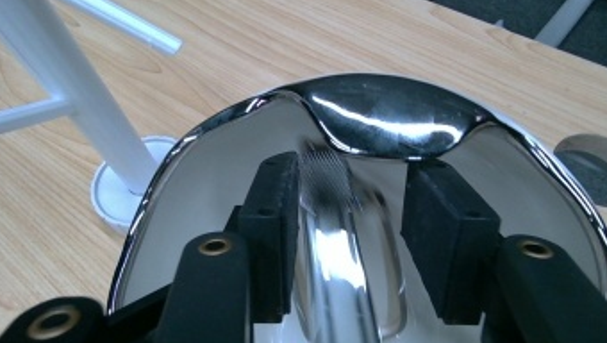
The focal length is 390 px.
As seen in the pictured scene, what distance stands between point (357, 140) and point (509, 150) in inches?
1.66

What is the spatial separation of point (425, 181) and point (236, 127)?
58mm

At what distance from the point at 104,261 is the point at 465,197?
19.5 cm

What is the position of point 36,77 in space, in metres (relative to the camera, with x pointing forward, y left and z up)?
(0.143, 0.095, 0.034)

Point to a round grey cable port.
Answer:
(600, 170)

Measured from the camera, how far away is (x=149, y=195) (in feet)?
0.39

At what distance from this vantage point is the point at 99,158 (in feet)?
0.80

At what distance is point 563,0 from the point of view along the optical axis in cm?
126.3

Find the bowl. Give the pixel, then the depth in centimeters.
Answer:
[390,115], 9.5 centimeters

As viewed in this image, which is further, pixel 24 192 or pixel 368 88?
pixel 24 192

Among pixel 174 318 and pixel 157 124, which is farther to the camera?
pixel 157 124

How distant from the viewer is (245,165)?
0.412 feet

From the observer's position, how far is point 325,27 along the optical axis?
0.966 ft

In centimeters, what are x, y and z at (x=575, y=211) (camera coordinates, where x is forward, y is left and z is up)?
(9.3, -6.8, -1.0)

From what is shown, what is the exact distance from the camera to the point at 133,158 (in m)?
0.19

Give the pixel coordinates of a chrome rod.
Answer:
(336, 254)

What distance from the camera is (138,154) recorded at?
0.19m

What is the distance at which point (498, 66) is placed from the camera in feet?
0.85

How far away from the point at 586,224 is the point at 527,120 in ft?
0.54

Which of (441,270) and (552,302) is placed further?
(441,270)
